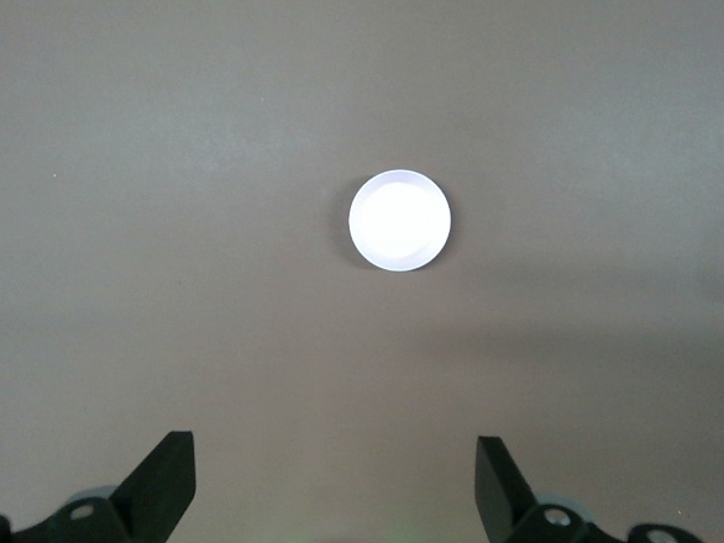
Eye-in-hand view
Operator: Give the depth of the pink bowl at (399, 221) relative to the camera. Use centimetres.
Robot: In camera coordinates, the pink bowl at (399, 221) has a depth of 60.5 centimetres.
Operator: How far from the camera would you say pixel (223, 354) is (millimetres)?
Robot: Along the camera's viewing axis, pixel (223, 354) is 639 millimetres out.
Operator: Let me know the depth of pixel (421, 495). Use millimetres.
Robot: The depth of pixel (421, 495) is 653 millimetres.
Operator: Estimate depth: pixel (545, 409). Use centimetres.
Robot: Seen from the camera, pixel (545, 409) lies at a depth of 63.0 centimetres.
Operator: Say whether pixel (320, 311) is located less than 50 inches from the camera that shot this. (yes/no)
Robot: yes
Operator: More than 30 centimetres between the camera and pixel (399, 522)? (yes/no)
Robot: yes
